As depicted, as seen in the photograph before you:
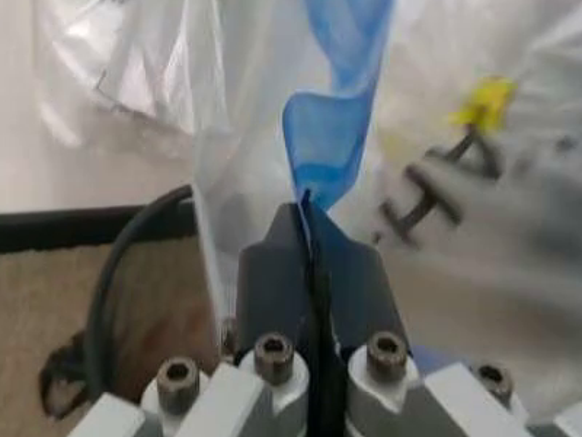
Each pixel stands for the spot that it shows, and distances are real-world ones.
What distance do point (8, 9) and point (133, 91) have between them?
11.8 centimetres

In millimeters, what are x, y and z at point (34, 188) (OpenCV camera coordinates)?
(-297, -26, 524)

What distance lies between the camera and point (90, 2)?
0.39m

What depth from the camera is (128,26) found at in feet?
1.34

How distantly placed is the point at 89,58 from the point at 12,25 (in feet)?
0.25

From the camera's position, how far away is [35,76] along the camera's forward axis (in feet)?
1.40

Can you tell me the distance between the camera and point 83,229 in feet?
1.93

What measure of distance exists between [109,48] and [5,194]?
8.29 inches

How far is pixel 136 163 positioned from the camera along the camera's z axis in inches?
22.13

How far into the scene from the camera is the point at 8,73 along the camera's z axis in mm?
433

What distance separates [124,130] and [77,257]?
0.19 meters

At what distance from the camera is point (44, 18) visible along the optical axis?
0.39 metres

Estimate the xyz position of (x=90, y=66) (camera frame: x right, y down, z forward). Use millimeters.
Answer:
(-180, -103, 414)

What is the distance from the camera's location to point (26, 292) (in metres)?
0.55

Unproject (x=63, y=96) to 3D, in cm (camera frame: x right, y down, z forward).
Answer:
(-21.2, -8.5, 42.6)

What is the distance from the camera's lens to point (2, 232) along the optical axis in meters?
0.54
